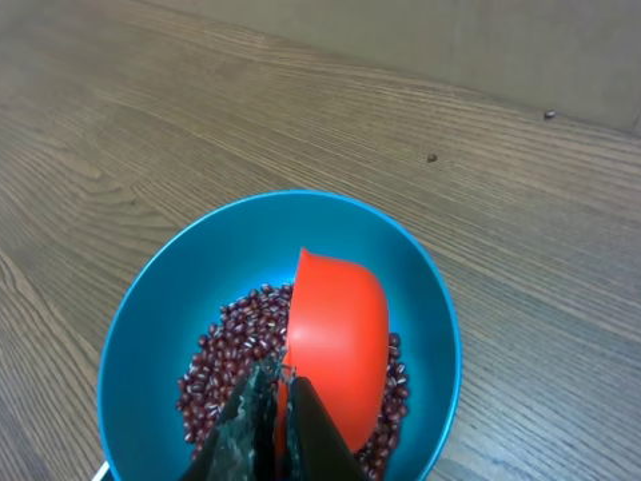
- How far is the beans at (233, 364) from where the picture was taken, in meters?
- 0.240m
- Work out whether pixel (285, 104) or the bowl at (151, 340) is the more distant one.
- Pixel (285, 104)
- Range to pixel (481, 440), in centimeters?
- 24.9cm
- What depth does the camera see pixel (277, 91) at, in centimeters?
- 45.4cm
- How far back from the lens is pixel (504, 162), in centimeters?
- 34.8cm
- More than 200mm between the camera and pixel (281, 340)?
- Yes
